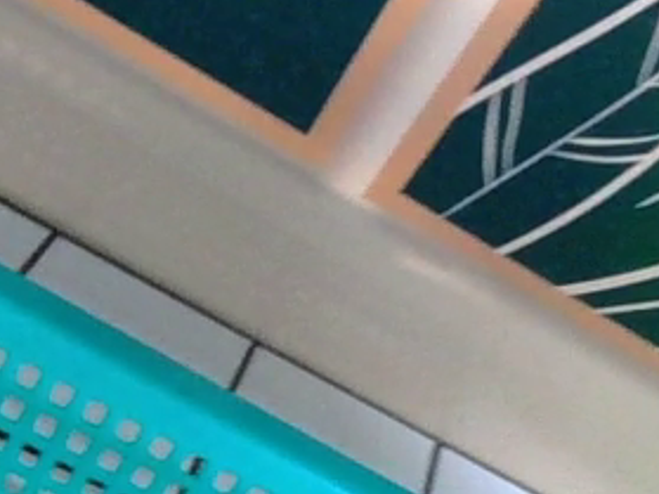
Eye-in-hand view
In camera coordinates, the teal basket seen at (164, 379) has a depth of 27 centimeters.
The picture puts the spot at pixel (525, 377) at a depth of 40 centimeters.
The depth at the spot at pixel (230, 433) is 27 centimeters.
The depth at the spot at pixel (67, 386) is 27 centimeters.
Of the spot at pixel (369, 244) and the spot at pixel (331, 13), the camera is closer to the spot at pixel (331, 13).
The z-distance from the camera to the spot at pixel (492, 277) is 38 centimeters.
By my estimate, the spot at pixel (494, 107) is 33 centimeters from the camera.
